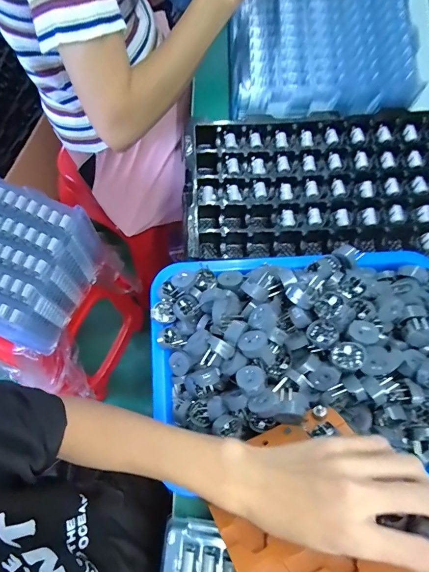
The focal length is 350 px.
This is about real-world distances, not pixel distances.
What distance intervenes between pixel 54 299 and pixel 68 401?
0.298 meters

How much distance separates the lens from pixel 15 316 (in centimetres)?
49.3

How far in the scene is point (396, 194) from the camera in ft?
1.646

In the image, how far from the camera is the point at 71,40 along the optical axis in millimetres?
435

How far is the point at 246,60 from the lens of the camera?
0.548m

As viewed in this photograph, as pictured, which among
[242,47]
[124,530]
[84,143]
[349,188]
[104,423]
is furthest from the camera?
[84,143]

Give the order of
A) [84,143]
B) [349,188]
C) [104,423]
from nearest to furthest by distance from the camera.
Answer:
[104,423]
[349,188]
[84,143]

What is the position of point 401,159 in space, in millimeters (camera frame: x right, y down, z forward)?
(221, -140, 524)

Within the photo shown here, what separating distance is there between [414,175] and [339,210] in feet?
0.341

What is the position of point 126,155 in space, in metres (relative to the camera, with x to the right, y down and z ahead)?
(-0.176, -0.222, 0.699)

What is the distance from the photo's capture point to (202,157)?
1.718ft

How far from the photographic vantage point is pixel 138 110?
1.627 ft

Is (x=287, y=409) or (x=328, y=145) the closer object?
(x=287, y=409)

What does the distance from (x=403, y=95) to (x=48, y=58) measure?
495mm

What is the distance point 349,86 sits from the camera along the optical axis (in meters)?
0.549

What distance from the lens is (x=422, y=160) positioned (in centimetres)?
52.4

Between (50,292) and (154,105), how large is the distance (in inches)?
12.00

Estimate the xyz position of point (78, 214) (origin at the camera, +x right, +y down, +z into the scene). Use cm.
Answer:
(-22.6, -10.1, 56.7)

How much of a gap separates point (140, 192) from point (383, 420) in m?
0.585

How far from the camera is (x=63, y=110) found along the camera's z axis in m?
0.672

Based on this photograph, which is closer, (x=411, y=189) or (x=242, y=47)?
(x=411, y=189)

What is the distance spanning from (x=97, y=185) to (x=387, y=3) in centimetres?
50.3

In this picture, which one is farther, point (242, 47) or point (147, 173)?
point (147, 173)
